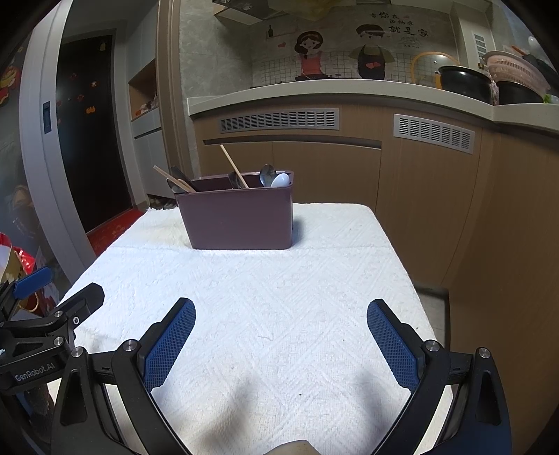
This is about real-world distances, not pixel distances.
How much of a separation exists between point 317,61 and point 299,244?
1.28 meters

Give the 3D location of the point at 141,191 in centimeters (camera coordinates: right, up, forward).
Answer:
(-156.3, 51.1, 202.0)

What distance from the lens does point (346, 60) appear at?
90.1cm

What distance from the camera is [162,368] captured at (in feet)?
0.22

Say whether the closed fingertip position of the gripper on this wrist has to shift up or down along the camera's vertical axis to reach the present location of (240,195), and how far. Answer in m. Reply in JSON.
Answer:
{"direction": "up", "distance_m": 0.095}

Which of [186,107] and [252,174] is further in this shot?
[186,107]

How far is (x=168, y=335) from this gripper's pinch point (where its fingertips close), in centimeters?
7.2

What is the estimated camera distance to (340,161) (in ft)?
2.39

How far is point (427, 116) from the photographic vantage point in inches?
18.96

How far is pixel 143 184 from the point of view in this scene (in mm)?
1995

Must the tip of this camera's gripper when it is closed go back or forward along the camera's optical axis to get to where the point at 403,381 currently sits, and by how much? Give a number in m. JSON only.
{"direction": "back", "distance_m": 0.069}

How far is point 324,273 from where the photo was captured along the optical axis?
11.31 inches

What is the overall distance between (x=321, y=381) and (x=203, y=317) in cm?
15.2

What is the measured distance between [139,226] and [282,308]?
43.1cm

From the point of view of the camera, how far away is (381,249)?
1.056ft

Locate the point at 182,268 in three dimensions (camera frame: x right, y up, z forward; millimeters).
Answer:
(-154, -50, 312)

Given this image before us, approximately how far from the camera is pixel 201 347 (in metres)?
0.20

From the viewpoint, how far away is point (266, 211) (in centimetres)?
30.7

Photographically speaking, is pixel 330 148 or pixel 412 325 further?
pixel 330 148

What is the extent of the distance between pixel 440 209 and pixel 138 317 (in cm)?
86.5

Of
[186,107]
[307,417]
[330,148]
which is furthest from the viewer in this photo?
[186,107]

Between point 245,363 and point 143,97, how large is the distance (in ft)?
8.30

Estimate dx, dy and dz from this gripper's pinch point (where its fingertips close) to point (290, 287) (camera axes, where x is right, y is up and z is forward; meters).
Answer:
(0.012, -0.028, 0.141)

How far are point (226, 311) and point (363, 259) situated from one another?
8.12 inches

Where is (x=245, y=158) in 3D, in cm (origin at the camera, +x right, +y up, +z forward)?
(-15.9, 36.5, 94.0)

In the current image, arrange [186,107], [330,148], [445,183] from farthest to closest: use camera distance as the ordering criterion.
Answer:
[186,107] > [330,148] > [445,183]

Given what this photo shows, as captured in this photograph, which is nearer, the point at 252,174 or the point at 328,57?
the point at 252,174
